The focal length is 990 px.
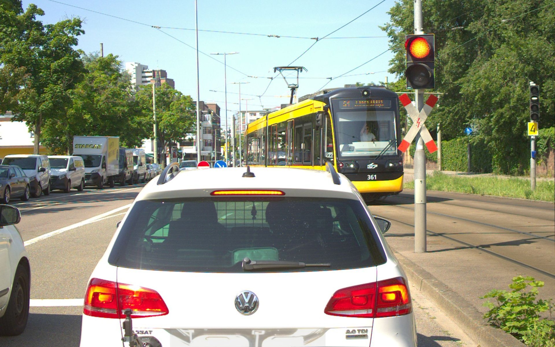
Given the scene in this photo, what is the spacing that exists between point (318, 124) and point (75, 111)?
28487 millimetres

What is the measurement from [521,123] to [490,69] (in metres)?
3.31

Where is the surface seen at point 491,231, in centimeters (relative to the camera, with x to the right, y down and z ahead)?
(386, 109, 1771)

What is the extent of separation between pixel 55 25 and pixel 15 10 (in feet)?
75.6

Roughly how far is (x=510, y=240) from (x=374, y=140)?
49.4 ft

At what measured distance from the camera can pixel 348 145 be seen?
2953cm

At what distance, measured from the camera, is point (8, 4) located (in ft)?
113

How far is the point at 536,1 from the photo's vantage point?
174ft

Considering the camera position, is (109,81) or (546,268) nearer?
(546,268)

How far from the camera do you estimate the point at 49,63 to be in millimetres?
54937

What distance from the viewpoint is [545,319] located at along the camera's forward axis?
26.7ft

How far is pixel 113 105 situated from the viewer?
63.9 m

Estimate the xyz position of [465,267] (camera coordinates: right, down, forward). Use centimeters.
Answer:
(230, 118, 1199)

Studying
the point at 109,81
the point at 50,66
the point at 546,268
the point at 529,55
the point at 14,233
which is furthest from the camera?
the point at 109,81

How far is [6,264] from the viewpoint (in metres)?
7.77

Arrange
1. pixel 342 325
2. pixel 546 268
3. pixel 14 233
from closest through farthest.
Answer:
1. pixel 342 325
2. pixel 14 233
3. pixel 546 268

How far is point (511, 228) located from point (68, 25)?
42.2m

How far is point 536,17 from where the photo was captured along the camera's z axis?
5312 centimetres

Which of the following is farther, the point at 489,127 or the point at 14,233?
the point at 489,127

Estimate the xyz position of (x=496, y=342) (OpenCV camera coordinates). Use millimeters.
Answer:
(1682, 1308, 7555)

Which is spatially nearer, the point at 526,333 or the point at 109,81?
the point at 526,333

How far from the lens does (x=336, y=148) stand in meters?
30.5

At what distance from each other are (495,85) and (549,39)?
13.0ft
